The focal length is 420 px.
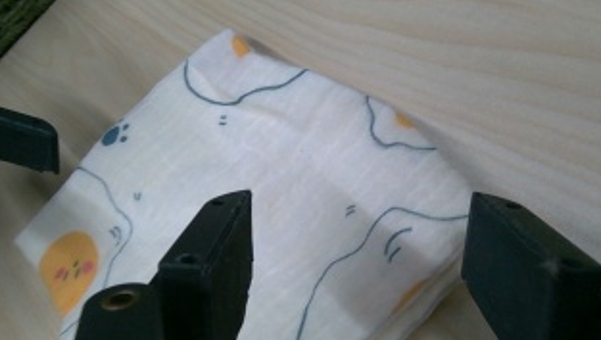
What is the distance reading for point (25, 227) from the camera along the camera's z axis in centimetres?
20.4

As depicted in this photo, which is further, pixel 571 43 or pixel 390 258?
pixel 571 43

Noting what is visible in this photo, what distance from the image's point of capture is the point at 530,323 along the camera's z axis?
0.07 metres

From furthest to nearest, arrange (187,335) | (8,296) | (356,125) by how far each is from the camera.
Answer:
(8,296) > (356,125) > (187,335)

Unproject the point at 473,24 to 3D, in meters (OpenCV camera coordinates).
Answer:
(0.070, -0.059, 0.168)

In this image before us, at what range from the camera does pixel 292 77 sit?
15.5cm

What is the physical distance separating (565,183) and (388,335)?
0.247ft

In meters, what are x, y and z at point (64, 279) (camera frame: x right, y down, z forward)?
(-0.104, 0.048, 0.185)

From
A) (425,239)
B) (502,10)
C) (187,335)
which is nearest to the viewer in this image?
(187,335)

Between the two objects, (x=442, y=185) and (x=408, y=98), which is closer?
(x=442, y=185)

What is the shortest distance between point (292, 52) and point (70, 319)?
0.15 m

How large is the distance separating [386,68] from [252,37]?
0.07 m

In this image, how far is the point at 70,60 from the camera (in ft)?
0.89

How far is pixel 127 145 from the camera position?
0.19m

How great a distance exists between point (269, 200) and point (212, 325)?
8.5cm

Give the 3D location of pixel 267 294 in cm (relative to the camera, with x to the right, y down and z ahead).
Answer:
(-1.1, 4.2, 13.9)

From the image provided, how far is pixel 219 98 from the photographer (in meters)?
0.18

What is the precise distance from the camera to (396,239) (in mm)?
124

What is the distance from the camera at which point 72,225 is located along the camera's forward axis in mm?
193

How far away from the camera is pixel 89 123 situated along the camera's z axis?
23.9 cm

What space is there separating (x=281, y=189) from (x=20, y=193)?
17.4 centimetres

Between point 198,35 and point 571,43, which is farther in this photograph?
point 198,35

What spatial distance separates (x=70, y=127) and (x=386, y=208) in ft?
0.65
